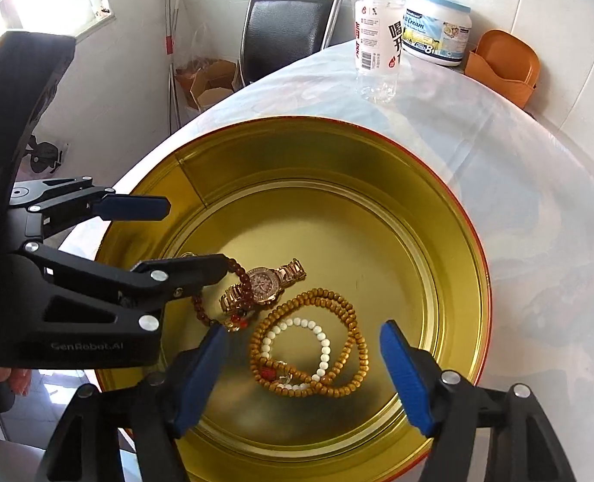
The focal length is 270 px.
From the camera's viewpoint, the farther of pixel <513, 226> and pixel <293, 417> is pixel <513, 226>.
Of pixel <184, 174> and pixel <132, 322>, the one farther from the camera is pixel <184, 174>.
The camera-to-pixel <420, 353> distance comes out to 8.7 centimetres.
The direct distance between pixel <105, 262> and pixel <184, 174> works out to 10.4 centimetres.
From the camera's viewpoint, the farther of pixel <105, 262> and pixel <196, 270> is pixel <105, 262>.
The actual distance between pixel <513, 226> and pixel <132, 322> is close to 34.7 centimetres.
